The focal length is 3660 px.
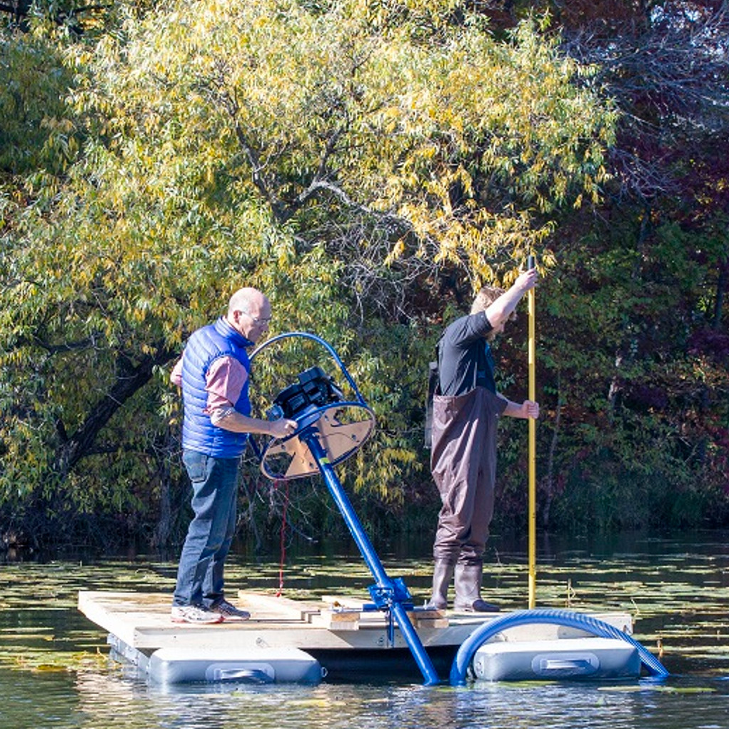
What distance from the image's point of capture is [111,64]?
36.6m

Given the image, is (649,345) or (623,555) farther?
(649,345)

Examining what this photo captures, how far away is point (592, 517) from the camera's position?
167ft

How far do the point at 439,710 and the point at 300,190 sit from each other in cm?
2224

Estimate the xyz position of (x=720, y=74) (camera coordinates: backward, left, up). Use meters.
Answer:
(-53.77, -5.22, 4.26)

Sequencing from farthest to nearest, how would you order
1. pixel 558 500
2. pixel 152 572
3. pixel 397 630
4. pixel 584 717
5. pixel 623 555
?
pixel 558 500 → pixel 623 555 → pixel 152 572 → pixel 397 630 → pixel 584 717

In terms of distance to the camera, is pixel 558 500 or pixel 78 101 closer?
pixel 78 101

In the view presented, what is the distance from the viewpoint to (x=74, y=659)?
20.3 meters

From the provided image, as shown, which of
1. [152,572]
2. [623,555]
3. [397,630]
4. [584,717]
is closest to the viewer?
[584,717]

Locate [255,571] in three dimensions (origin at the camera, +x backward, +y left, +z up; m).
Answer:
(-32.03, 0.96, -1.81)

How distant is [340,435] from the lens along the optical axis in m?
20.0

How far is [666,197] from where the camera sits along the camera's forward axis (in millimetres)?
56291

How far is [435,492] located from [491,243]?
11718mm

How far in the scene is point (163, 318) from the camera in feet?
114

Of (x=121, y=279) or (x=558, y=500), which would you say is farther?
(x=558, y=500)

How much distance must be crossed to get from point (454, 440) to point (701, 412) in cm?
3604

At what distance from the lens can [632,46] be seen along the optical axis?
5266cm

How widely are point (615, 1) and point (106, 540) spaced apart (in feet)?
56.9

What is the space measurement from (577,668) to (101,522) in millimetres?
22712

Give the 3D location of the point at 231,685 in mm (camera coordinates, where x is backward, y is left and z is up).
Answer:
(-18058, 655, -1581)

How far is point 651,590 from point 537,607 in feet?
14.0

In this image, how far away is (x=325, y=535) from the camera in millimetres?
44055

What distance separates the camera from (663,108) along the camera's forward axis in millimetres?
54771
